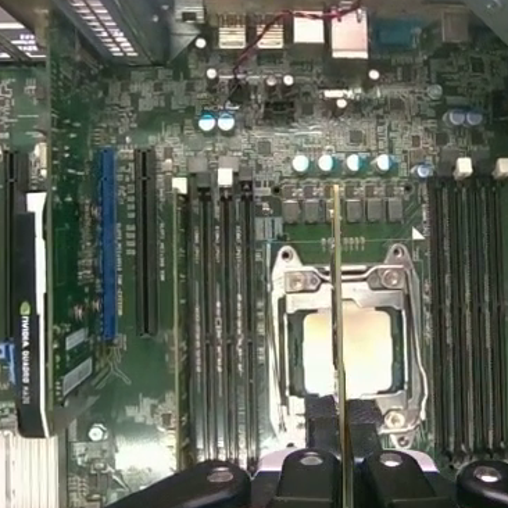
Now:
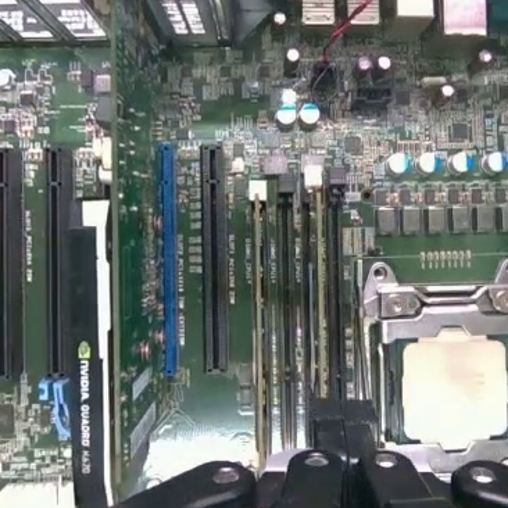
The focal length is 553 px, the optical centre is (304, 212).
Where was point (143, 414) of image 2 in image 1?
[78, 364]
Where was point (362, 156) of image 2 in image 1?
[273, 157]
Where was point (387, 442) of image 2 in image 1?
[291, 396]
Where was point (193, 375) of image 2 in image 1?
[129, 340]
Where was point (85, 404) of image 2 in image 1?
[25, 350]
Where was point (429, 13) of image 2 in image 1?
[320, 40]
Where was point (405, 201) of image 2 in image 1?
[309, 195]
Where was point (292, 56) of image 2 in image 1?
[210, 74]
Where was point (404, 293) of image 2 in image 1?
[306, 272]
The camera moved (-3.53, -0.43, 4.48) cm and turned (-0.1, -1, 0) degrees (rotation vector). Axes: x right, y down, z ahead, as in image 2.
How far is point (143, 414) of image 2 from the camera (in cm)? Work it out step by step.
In image 1: (78, 364)
Lens distortion: small
Corrected for the turn = (78, 364) rotated by (0.1, 1, 0) degrees = (89, 362)
Parallax in x = 89 - 143 = -54 px
Pixels from centre = 89 - 304 = -215 px
Depth = (focal length × move right - pixels from centre × move ahead) / parallax = (553 × (-3.53) - (-215) × 4.48) / (-54) = (-1952.09 - (-963.2)) / (-54) = -988.89 / (-54) = 18.3 cm
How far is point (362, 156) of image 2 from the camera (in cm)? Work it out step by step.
In image 1: (273, 157)
Lens distortion: small
Corrected for the turn = (273, 157) rotated by (0.1, 1, 0) degrees = (283, 156)
Parallax in x = 283 - 362 = -79 px
Pixels from centre = 283 - 304 = -21 px
Depth = (focal length × move right - pixels from centre × move ahead) / parallax = (553 × (-3.53) - (-21) × 4.48) / (-79) = (-1952.09 - (-94.08)) / (-79) = -1858.01 / (-79) = 23.5 cm
